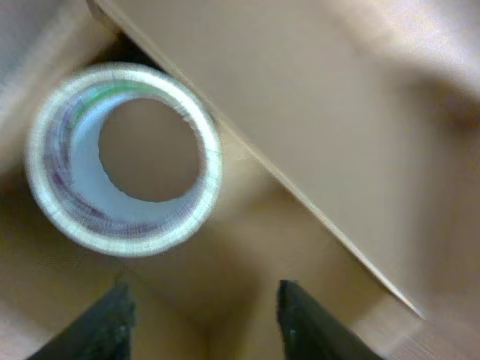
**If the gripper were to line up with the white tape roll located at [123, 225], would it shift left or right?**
left

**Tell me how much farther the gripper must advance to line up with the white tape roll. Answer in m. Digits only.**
0.093

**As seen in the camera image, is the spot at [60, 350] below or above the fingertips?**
below

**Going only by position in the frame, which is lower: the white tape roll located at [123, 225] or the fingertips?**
the fingertips

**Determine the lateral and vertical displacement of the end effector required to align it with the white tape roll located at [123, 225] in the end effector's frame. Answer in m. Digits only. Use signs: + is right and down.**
[-0.051, 0.035]

